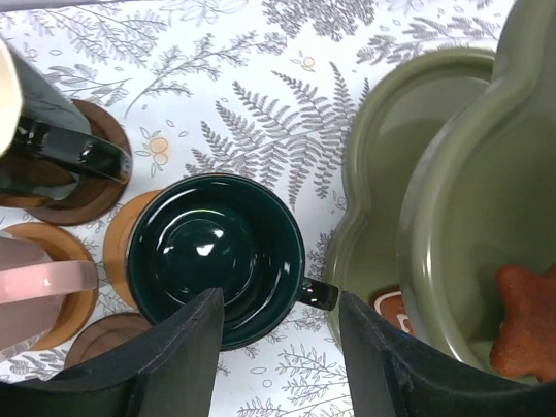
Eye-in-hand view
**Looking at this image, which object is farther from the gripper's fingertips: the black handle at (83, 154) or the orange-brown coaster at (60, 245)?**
the orange-brown coaster

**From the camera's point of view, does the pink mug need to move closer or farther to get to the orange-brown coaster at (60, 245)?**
farther

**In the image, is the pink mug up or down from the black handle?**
down

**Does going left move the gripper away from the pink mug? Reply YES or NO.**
NO

